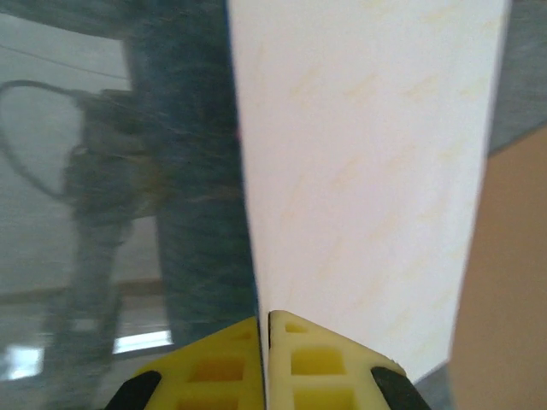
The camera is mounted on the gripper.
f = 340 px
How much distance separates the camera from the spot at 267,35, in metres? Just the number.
0.182
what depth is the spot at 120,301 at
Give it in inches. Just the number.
7.5
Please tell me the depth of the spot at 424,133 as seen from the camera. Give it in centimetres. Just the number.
24.0
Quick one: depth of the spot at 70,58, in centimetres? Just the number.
15.4
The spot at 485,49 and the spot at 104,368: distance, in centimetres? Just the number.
33.4
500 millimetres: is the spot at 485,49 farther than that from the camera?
no
